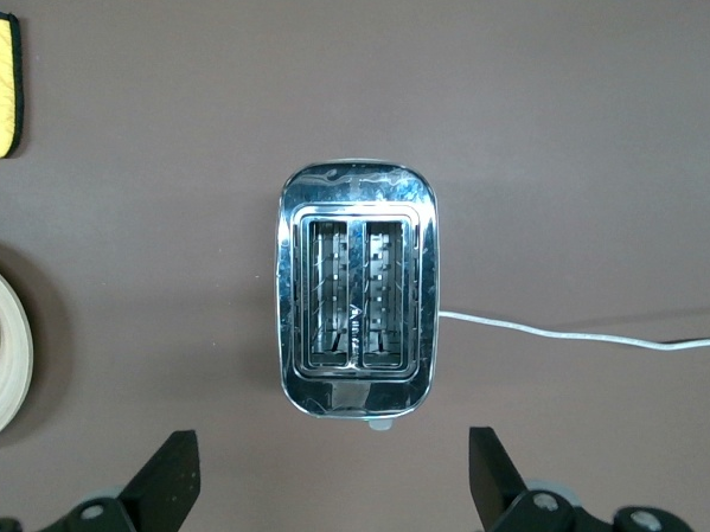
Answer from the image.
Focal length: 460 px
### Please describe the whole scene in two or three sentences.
A shiny metallic toaster with two slots stands near the centre of a plain grey-brown surface, seen from above, with a white cord running off to the right. At the left edge, part of a yellow item with a dark border and part of a round white object are visible. Two black gripper fingers extend into the view from the bottom.

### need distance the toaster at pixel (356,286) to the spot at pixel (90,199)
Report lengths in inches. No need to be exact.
Approx. 16 inches

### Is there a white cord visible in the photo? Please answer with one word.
Yes

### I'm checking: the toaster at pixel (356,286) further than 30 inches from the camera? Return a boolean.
False

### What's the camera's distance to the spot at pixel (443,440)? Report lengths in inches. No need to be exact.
Approx. 25 inches

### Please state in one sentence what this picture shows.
The picture shows an overhead view of a shiny two-slot toaster on a plain grey-brown surface, with black gripper fingers at the bottom and two partly visible objects at the left edge.

